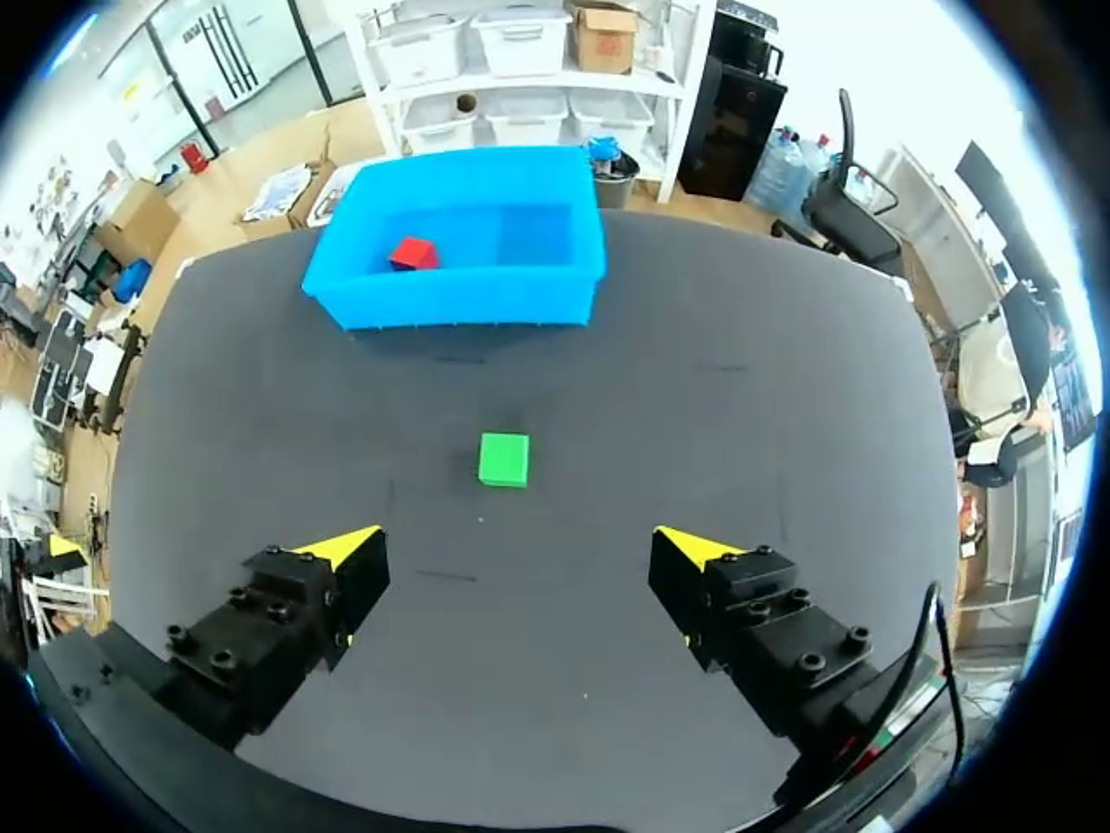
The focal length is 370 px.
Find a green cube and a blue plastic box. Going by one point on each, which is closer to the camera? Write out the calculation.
Green cube: at (505, 459), depth ≈ 22.3 cm
Blue plastic box: at (470, 301), depth ≈ 25.7 cm
Comparison: 22.3 < 25.7
Closer to the camera: green cube
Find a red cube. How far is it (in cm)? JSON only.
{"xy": [411, 255], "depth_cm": 27.9}
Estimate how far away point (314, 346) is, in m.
0.290
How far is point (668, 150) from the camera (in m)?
1.093
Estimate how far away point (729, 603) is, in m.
0.070
